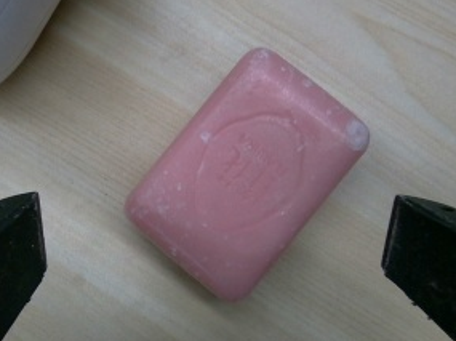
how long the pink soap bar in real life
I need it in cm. 7.4
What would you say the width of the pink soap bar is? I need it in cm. 5.0
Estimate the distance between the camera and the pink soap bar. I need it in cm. 11.3
